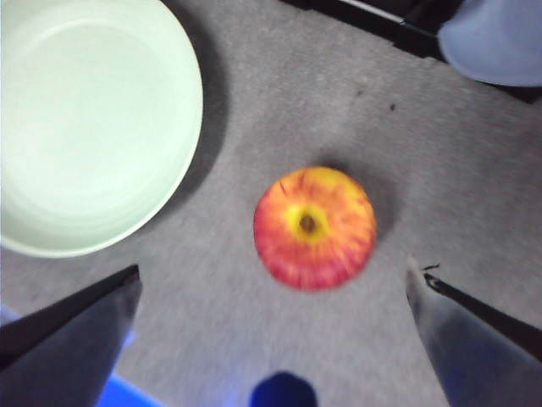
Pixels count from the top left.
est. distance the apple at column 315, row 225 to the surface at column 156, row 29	0.19 meters
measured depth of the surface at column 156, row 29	0.27 meters
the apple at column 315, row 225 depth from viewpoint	0.20 meters
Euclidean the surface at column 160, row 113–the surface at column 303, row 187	0.13 meters
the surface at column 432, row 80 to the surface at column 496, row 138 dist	0.06 meters
